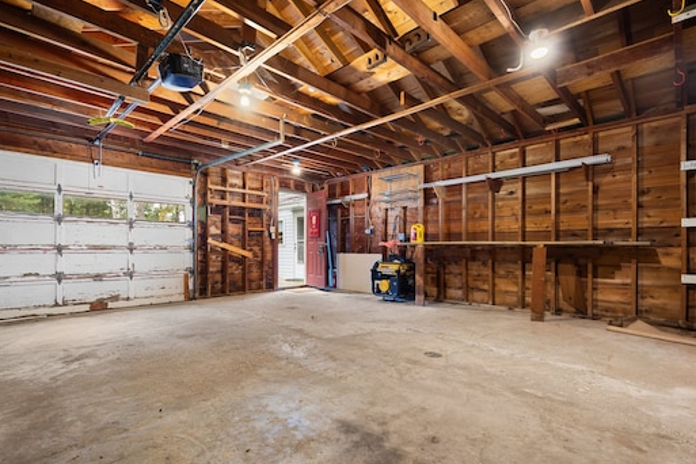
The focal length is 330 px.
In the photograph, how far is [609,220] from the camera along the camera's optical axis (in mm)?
5189

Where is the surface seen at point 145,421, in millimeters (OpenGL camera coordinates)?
(-1228, -1146, -1863)

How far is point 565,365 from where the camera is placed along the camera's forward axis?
305cm

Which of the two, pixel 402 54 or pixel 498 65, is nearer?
pixel 402 54

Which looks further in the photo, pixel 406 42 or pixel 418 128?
pixel 418 128

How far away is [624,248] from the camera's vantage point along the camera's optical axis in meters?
5.04

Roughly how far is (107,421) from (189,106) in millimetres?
3698

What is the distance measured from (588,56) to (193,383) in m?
4.95

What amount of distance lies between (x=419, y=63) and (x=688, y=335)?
4.29 m

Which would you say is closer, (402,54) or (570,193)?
(402,54)

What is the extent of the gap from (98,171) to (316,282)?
542 cm

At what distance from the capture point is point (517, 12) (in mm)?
3145

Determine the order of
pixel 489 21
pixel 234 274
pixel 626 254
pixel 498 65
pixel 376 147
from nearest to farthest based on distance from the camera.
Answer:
1. pixel 489 21
2. pixel 498 65
3. pixel 626 254
4. pixel 376 147
5. pixel 234 274

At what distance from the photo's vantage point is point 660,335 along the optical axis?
158 inches

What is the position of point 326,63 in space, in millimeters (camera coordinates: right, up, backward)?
(-273, 1901, -3886)

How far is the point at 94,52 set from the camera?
10.1 ft

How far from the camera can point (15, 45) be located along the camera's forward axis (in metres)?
2.98

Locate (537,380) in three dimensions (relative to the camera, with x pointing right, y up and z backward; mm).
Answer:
(1465, -1171, -2685)

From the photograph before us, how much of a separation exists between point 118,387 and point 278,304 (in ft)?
12.7

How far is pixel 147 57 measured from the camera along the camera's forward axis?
317 cm

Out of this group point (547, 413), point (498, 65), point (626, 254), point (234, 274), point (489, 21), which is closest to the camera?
point (547, 413)

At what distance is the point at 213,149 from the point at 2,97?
3.23 metres

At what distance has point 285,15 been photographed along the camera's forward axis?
3.24 m
